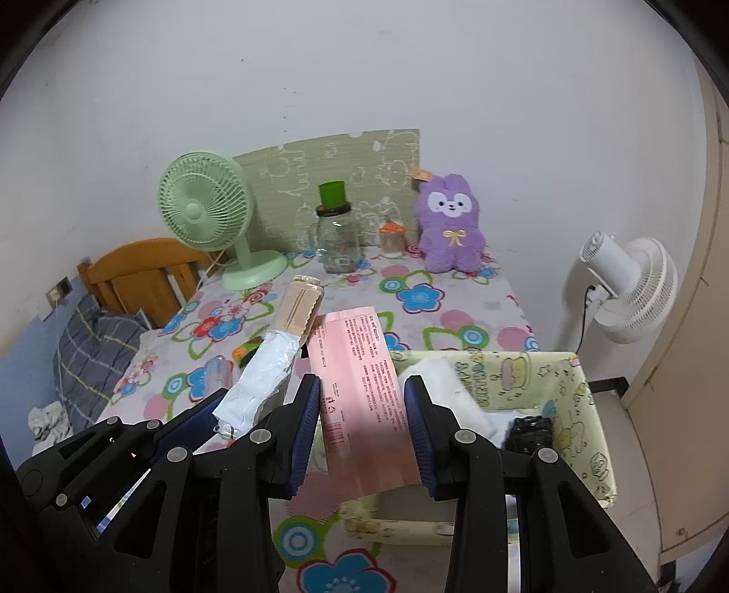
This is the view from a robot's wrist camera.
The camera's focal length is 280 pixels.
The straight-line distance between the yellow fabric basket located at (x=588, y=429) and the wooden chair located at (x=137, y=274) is 1234 millimeters.
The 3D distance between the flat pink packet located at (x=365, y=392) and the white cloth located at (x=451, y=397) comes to 118 millimeters.
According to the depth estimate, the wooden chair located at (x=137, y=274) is 798 millimeters from the camera.
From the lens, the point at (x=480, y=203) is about 588 millimeters away.
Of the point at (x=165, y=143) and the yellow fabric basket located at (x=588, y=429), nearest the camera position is the yellow fabric basket located at (x=588, y=429).
